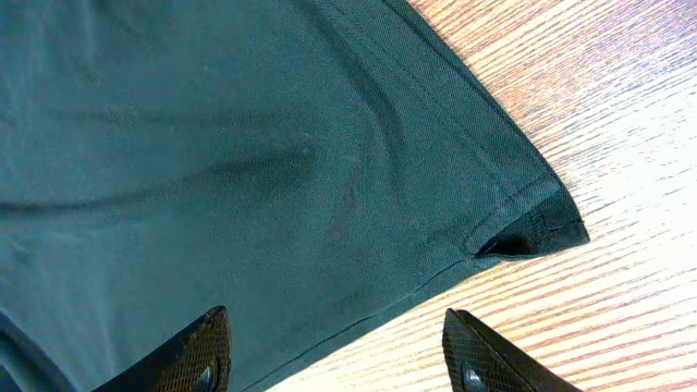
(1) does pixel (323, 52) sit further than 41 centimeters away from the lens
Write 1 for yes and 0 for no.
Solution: 0
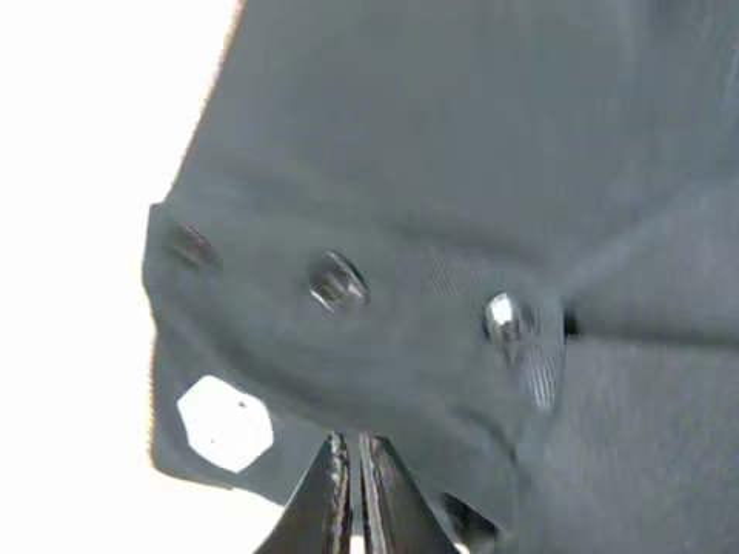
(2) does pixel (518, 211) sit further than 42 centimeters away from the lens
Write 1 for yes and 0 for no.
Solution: 0
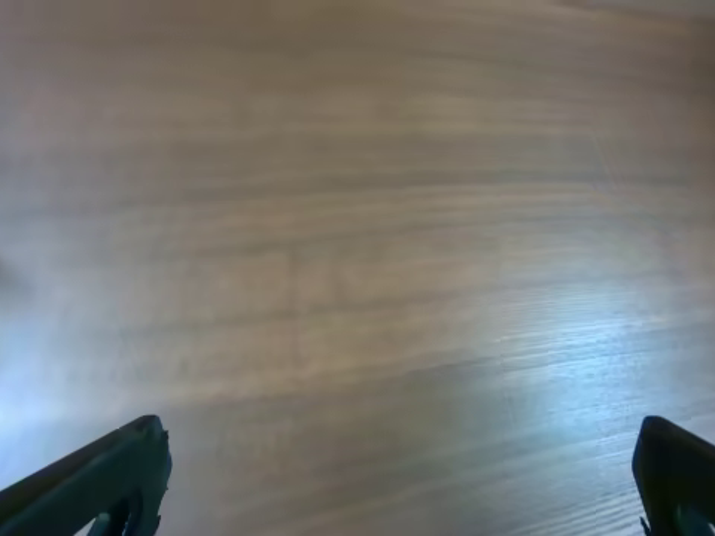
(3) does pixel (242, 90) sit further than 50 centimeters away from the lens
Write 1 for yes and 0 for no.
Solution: 0
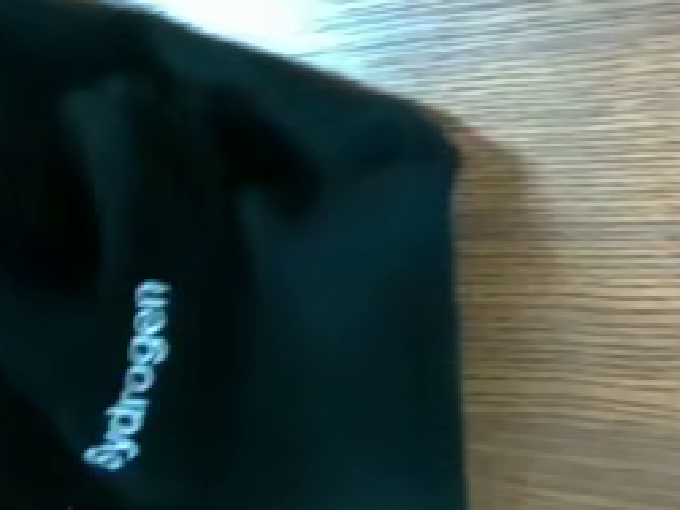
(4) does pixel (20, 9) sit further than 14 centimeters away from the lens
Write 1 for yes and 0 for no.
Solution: 1
